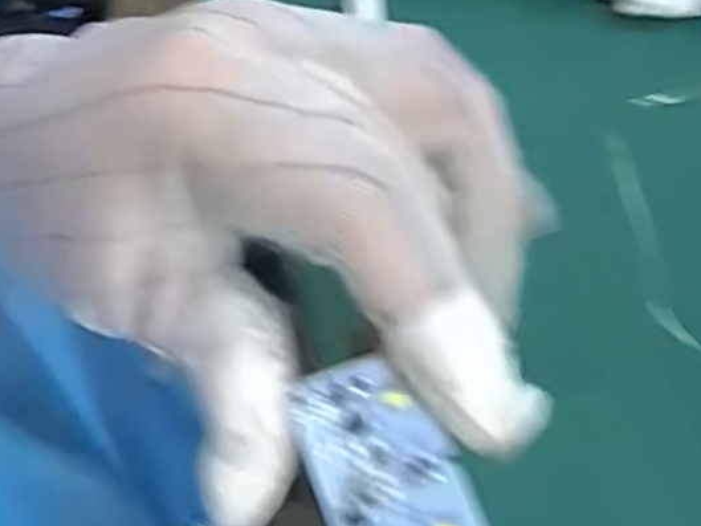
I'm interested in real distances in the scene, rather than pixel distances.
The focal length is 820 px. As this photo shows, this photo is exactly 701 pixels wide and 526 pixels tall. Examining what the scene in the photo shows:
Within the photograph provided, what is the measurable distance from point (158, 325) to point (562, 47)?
0.198m

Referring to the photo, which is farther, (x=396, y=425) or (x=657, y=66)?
(x=657, y=66)

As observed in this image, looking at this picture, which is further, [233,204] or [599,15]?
[599,15]

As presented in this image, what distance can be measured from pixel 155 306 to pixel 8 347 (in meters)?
0.090

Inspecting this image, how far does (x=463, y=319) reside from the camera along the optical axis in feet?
0.454

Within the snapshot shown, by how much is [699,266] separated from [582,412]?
57 mm

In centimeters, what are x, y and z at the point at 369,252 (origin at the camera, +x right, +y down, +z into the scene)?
(0.2, -0.2, 13.7)

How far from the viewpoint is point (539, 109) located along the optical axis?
29.1cm

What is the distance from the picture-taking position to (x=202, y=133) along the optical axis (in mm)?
134

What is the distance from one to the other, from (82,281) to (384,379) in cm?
5.8

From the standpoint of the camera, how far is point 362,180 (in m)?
0.136

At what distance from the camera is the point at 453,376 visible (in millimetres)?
140

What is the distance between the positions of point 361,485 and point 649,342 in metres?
0.156

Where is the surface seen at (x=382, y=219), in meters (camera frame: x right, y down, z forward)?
(0.004, -0.007, 0.137)

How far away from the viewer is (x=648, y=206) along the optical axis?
284 mm

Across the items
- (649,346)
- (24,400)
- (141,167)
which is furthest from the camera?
(649,346)

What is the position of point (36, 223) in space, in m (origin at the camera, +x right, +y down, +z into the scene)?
(-0.061, -0.008, 0.152)

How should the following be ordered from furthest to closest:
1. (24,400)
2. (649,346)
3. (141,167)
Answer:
(649,346) > (24,400) > (141,167)

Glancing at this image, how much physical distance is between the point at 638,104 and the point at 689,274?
58 mm

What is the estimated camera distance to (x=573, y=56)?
0.296 m

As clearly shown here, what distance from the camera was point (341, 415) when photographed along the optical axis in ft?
0.493

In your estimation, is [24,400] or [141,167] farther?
[24,400]

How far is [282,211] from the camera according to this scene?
136 mm
